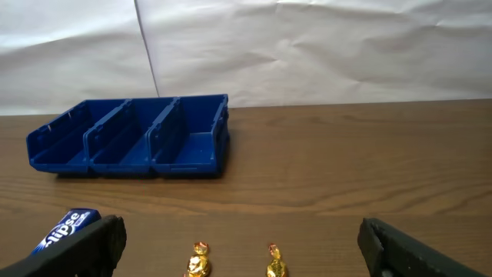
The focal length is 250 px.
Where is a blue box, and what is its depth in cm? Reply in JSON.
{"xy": [170, 141], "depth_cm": 41.0}
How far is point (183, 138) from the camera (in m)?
0.462
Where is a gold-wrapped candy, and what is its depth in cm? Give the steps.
Location: (198, 265)
Endpoints: (190, 258), (209, 264)
Apparent size = sqrt((209 - 190)**2 + (264 - 258)**2) = 20 px
Physical size ~ 2.0 cm
Depth = focal length * physical size / apparent size = 250 * 2.0 / 20 = 25.0 cm
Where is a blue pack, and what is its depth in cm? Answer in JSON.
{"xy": [79, 218], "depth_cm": 29.8}
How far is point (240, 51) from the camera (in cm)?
53.6
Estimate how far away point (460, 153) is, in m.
0.392
